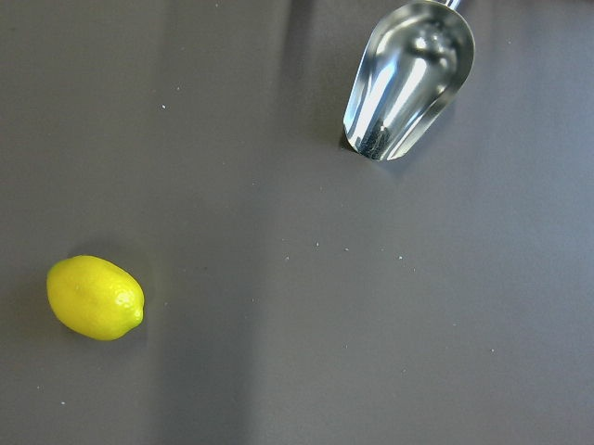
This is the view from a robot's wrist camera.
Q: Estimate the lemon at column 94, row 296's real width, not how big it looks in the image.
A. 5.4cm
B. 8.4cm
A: B. 8.4cm
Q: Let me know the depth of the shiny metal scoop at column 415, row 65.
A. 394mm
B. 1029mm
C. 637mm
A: A. 394mm
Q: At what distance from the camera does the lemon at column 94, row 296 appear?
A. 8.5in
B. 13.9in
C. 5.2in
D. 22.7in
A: B. 13.9in
